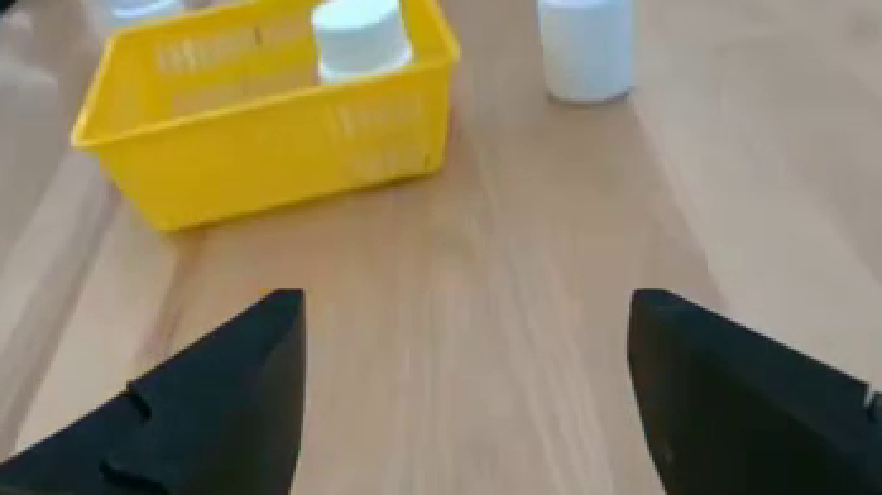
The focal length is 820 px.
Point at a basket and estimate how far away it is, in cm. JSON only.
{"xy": [269, 102], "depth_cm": 30.6}
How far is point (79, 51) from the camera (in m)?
0.547
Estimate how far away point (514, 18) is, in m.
0.457
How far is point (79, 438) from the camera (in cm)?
6.6
